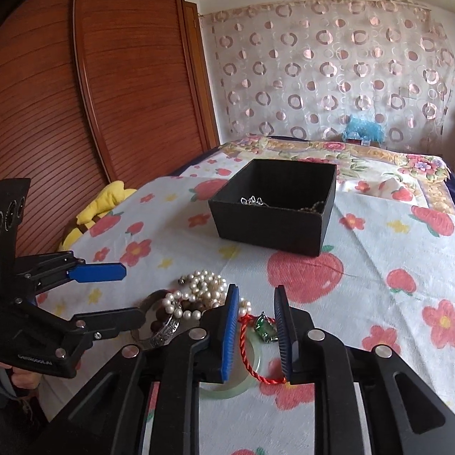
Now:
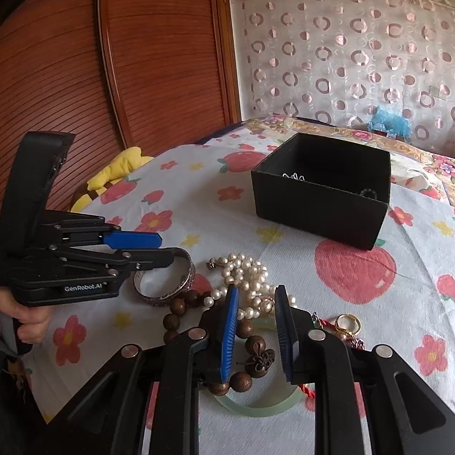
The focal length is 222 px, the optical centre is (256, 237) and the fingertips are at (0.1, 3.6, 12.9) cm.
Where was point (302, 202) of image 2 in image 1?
[252, 222]
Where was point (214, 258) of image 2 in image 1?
[184, 276]
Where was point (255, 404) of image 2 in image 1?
[217, 388]
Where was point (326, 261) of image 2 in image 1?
[277, 270]
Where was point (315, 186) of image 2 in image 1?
[262, 208]
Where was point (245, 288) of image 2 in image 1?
[207, 297]
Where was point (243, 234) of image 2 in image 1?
[207, 254]
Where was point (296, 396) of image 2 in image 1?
[249, 381]
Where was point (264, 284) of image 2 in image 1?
[220, 292]
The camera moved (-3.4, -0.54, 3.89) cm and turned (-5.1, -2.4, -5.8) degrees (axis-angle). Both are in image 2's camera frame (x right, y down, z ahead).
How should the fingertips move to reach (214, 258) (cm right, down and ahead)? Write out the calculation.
Match in image 1: (184, 276)
Lens distortion: too large to triangulate
Depth by eye ≈ 19.9 cm
Right of the camera = (x - centre x) × depth / focal length = (214 - 256) × 19.9 / 222 = -3.8 cm
Down from the camera = (y - centre y) × depth / focal length = (258 - 237) × 19.9 / 222 = 1.9 cm
From the fingertips = (right, down, depth) - fingertips = (-3.8, 1.9, 19.9) - (0.1, 3.6, 12.9) = (-3.9, -1.7, 7.0) cm
If I closed now, would that point be between the fingertips? no
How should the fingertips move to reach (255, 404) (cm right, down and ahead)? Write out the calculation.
Match in image 1: (217, 388)
Lens distortion: too large to triangulate
Depth by eye ≈ 11.2 cm
Right of the camera ≈ -0.1 cm
Down from the camera ≈ 10.7 cm
From the fingertips = (right, down, depth) - fingertips = (-0.1, 10.7, 11.2) - (0.1, 3.6, 12.9) = (-0.2, 7.1, -1.7) cm
If I closed now, would that point be between the fingertips? no
